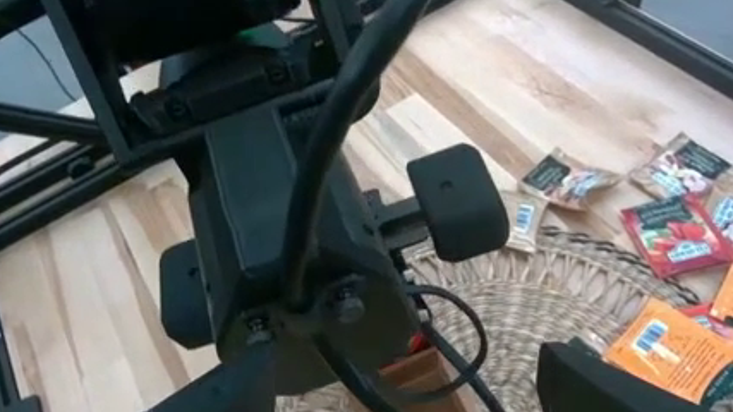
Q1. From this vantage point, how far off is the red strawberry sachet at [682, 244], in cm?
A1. 46.3 cm

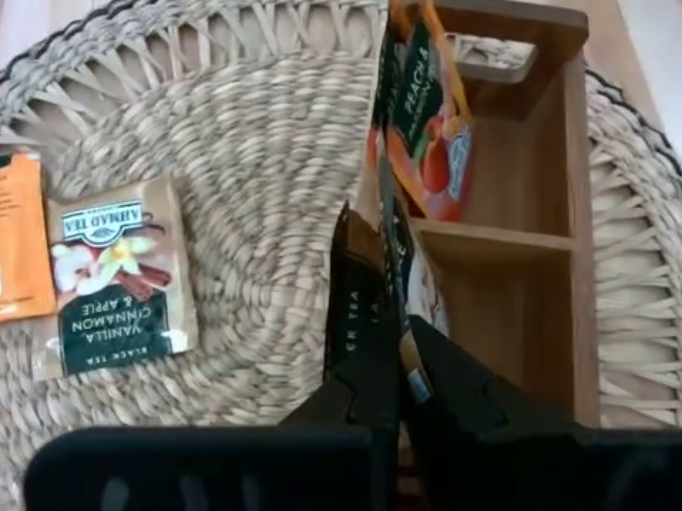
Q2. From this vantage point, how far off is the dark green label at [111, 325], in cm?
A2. 18.1 cm

